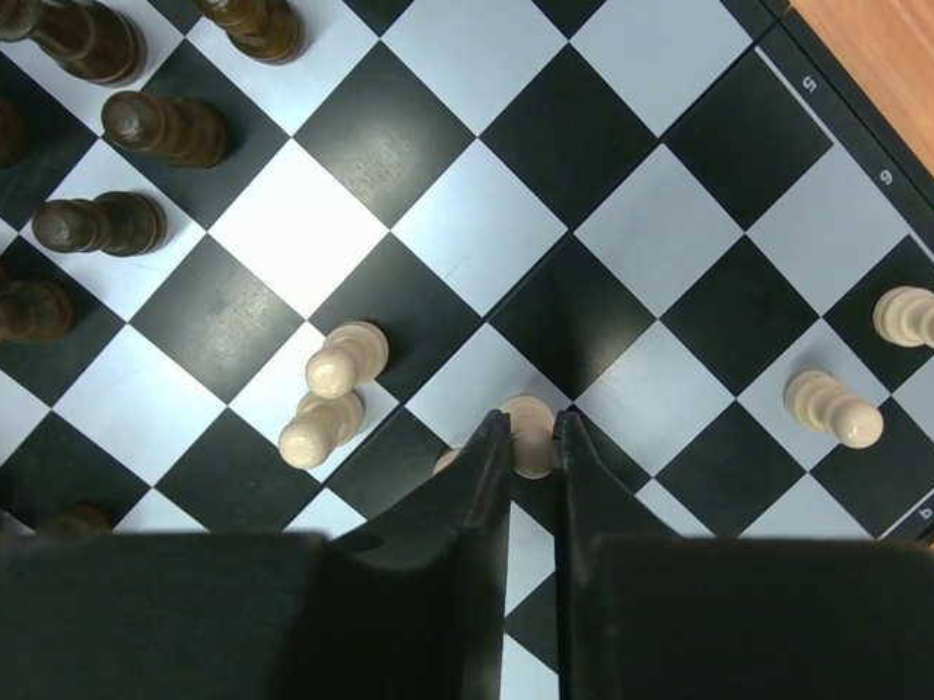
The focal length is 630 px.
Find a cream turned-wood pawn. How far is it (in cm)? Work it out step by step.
Position in the image: (822, 404)
Endpoints: (788, 385), (882, 432)
Span in the image = √((882 − 788)² + (432 − 385)²) = 105 px
Physical span ≈ 2.8 cm
Distance from the camera = focal length × physical span / span in the image = 630 × 2.8 / 105 = 16.8 cm
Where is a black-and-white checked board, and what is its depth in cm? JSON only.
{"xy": [599, 188], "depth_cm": 15.8}
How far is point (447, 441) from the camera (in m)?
0.169
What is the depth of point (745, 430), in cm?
17.4
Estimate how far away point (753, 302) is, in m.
0.166
